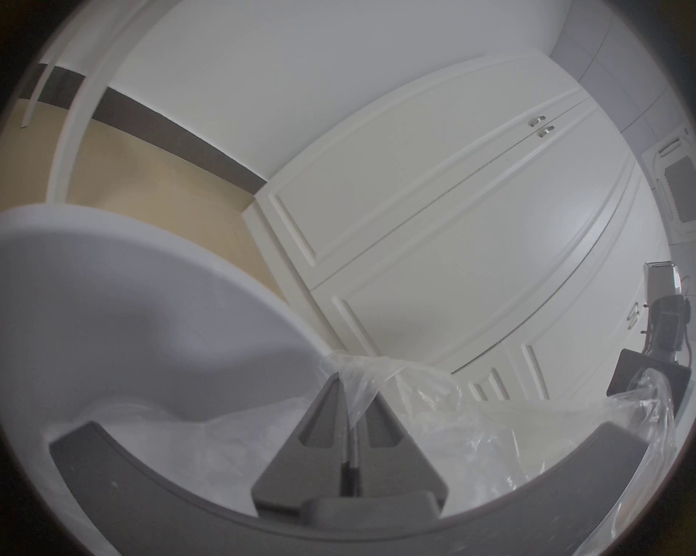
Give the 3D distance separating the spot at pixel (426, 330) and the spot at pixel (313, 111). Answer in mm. 882mm
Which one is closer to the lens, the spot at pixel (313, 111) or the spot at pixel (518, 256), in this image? the spot at pixel (518, 256)
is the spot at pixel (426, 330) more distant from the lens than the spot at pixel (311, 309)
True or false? false
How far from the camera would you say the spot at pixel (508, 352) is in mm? 381mm
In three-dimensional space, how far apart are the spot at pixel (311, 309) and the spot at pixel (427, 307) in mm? 316mm
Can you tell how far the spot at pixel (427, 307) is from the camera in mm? 445mm
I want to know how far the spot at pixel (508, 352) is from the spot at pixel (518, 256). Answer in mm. 256mm
